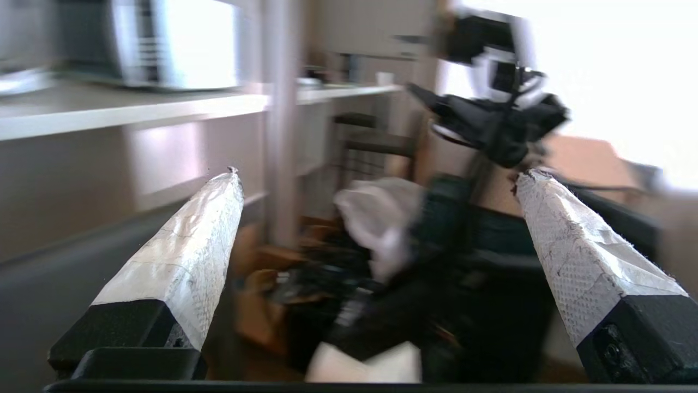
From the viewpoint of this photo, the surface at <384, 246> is 108 centimeters away.
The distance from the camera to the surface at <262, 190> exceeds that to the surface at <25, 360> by 111 centimeters.
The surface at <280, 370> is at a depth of 110 centimeters.
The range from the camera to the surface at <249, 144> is 138 centimeters.
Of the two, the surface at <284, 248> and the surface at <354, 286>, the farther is the surface at <284, 248>.
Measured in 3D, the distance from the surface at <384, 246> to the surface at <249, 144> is 68 centimeters.
